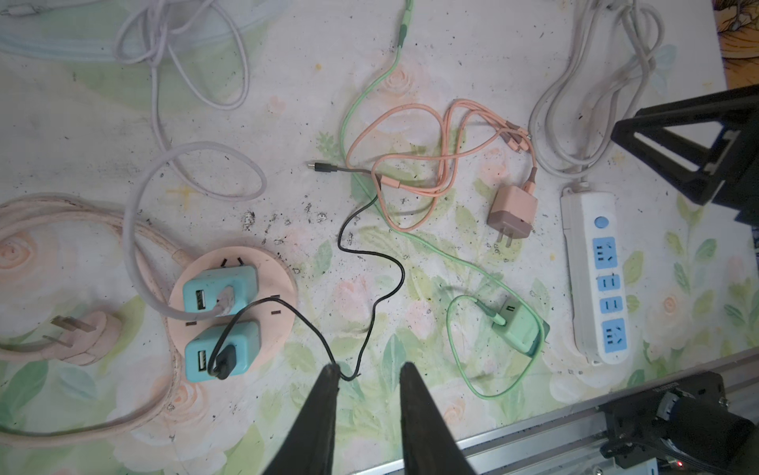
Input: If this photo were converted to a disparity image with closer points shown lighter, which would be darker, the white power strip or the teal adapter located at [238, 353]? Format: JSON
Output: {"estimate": "the white power strip"}
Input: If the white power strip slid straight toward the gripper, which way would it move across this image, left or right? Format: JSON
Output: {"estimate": "left"}
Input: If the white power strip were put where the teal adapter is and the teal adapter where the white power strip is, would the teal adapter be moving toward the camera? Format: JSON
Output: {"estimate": "no"}
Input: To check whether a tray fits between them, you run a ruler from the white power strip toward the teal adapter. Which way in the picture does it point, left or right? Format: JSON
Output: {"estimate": "left"}
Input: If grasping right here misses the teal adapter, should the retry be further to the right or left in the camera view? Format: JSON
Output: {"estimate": "left"}
